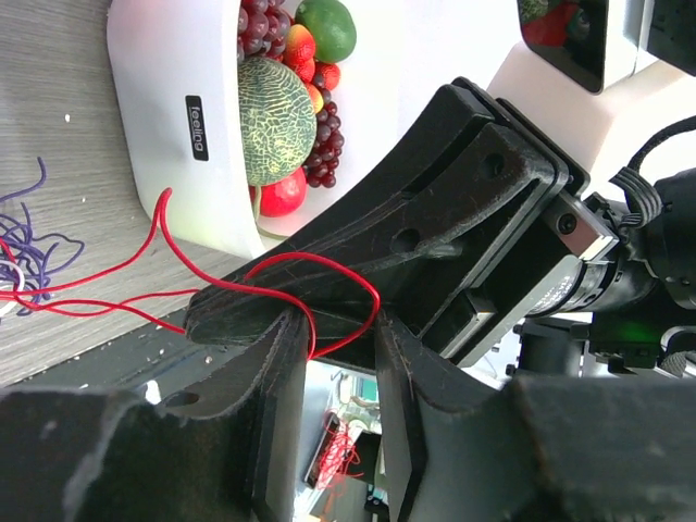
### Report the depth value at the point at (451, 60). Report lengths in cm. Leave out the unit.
72.1

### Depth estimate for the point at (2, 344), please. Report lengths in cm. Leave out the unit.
29.9

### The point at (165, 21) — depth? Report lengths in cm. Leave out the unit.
28.8

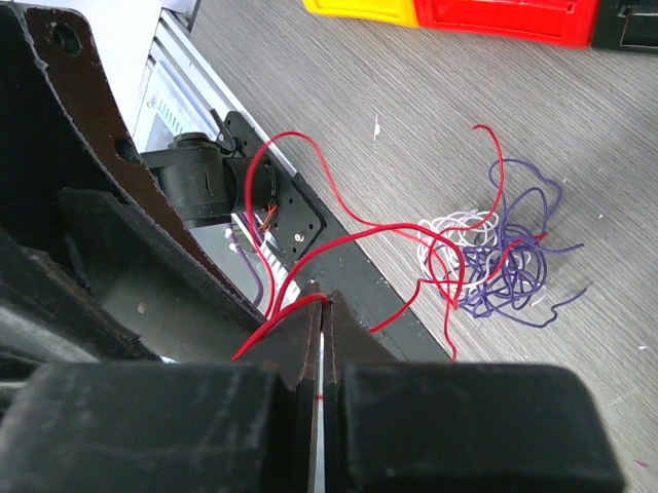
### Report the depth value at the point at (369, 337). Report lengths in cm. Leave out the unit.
9.5

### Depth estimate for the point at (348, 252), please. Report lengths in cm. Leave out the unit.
42.5

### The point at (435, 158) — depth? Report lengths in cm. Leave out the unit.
34.6

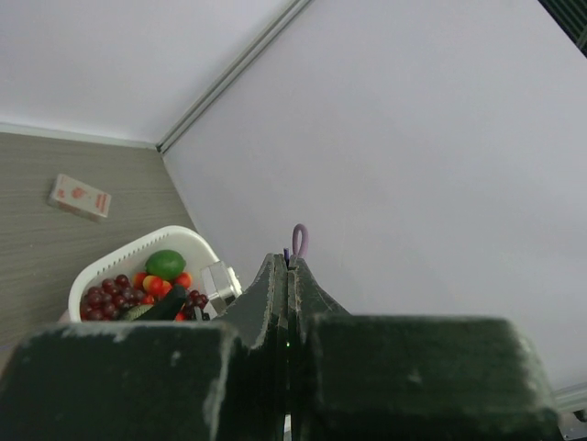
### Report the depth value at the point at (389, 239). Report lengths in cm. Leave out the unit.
80.8

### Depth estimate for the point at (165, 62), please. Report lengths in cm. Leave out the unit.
83.8

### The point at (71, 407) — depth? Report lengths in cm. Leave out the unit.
3.0

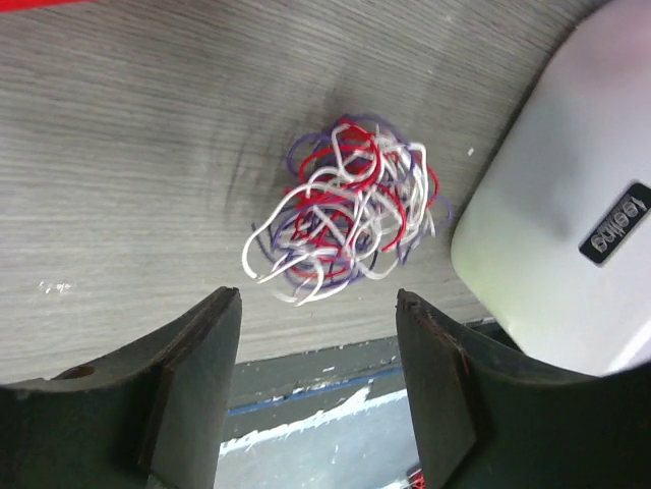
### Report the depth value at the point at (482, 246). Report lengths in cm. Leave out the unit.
29.2

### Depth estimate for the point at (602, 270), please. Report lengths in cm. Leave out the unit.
21.3

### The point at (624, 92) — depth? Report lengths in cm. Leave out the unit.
21.1

